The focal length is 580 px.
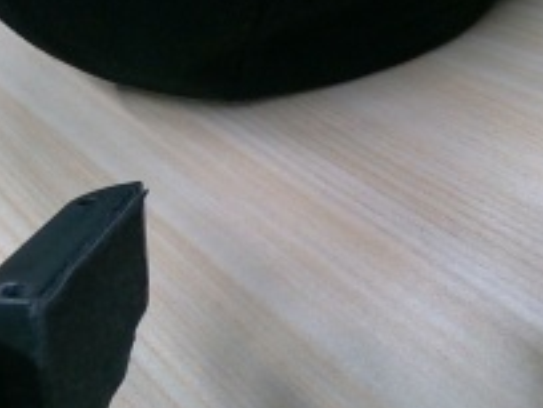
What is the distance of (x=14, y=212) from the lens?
0.532ft

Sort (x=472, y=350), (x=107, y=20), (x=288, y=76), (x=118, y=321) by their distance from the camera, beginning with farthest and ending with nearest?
(x=288, y=76) > (x=107, y=20) > (x=472, y=350) > (x=118, y=321)

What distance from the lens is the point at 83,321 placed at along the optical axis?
7.4 cm

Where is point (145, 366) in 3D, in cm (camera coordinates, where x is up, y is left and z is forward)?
(-3.5, 2.7, 12.7)

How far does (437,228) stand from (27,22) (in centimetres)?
10.8

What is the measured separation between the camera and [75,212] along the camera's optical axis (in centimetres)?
8.6

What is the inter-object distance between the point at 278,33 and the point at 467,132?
0.176 feet

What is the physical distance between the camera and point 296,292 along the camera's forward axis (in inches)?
5.08

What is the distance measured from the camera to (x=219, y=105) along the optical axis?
169mm

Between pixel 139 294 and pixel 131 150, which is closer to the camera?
pixel 139 294

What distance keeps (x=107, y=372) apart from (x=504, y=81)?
4.84 inches

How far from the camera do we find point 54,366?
67mm

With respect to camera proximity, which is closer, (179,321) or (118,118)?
(179,321)

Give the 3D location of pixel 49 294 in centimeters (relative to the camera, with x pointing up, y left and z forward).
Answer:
(-1.0, 2.4, 6.5)

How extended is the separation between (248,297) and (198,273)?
1.5 centimetres

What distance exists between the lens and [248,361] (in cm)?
12.3

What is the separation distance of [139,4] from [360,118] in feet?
0.207

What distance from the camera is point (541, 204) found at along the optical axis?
0.420 feet

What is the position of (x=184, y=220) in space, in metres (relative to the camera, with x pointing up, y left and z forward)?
(-0.004, 0.022, 0.147)

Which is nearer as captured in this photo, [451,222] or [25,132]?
[451,222]

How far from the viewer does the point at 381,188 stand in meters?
0.140

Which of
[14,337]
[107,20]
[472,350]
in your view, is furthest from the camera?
[107,20]

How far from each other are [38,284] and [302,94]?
4.38 inches
